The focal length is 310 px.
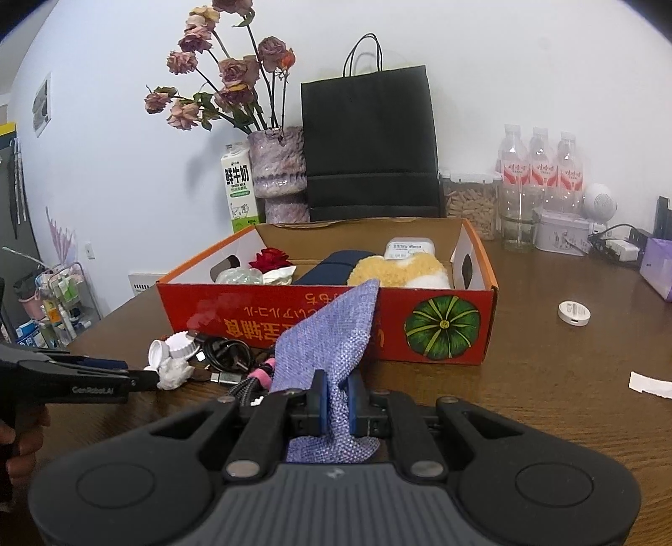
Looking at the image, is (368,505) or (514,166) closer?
(368,505)

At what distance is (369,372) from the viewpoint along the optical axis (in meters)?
0.250

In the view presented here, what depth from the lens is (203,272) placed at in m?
0.363

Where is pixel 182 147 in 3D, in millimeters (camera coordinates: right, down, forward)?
(-466, -475, 780)

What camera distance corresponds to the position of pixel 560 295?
12.67 inches

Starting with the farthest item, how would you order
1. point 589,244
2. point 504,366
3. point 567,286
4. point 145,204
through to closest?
point 145,204, point 589,244, point 567,286, point 504,366

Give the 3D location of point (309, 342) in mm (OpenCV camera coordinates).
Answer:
(-14, 21, 169)

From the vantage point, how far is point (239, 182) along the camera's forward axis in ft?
2.161

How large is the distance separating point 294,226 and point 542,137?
51.0 centimetres

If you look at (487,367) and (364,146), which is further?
(364,146)

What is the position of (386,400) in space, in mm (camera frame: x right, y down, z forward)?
(16, 31, 95)

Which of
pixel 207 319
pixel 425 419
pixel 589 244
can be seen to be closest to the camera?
pixel 425 419

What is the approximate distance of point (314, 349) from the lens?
0.164m

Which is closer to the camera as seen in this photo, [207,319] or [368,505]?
[368,505]

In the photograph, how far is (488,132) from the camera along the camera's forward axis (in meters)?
0.508

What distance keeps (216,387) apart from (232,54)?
0.812m

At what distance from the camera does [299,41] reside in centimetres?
52.8

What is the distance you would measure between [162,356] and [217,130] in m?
0.709

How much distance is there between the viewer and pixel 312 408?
95mm

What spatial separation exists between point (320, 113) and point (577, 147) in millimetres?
521

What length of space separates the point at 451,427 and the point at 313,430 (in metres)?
0.042

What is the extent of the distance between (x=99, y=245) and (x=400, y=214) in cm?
142.4

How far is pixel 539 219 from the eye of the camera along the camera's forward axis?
0.444 metres
